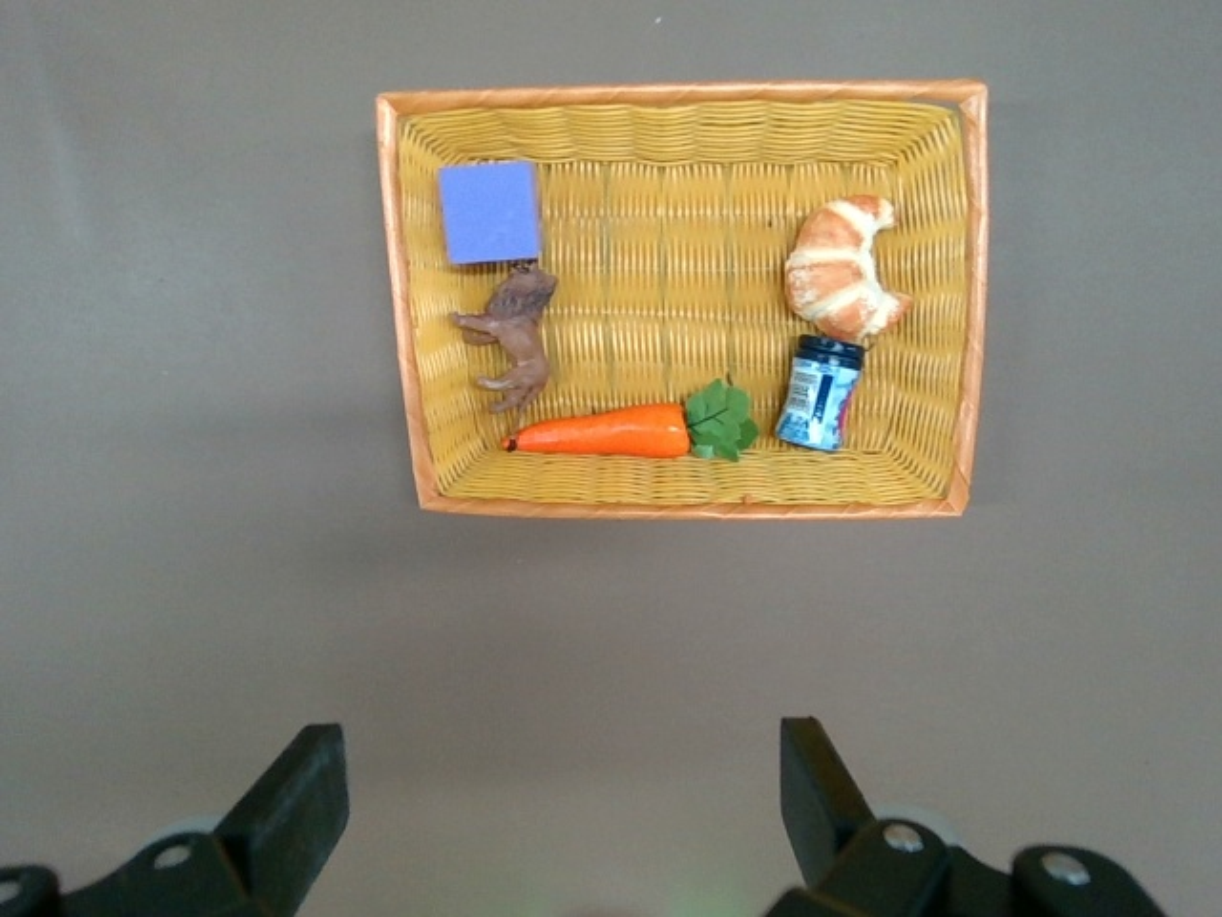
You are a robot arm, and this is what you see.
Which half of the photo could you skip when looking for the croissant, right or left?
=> Left.
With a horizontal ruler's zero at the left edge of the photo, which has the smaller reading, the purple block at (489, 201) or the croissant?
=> The purple block.
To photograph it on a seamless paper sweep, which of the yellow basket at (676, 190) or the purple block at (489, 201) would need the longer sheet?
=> The yellow basket.
